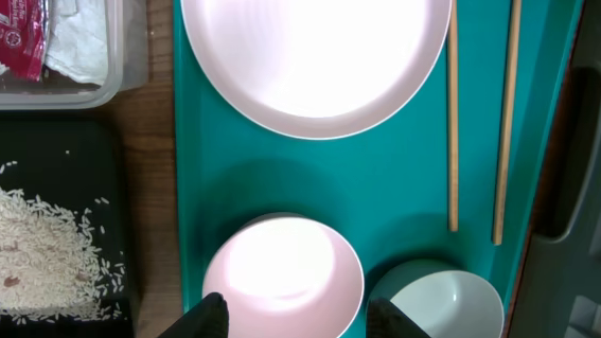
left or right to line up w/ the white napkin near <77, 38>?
Left.
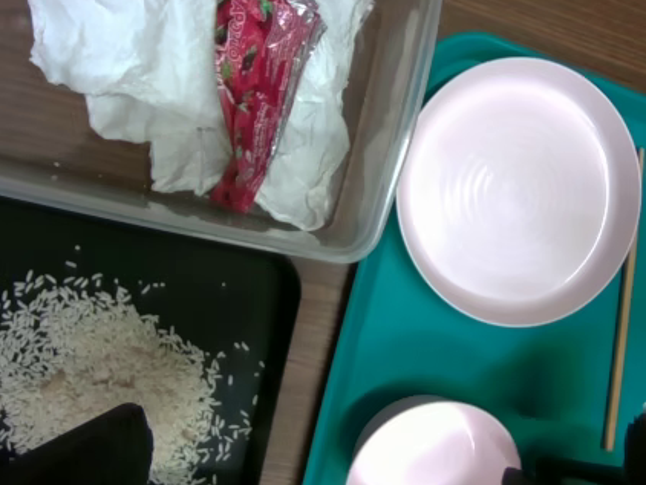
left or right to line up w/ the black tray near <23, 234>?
Left.
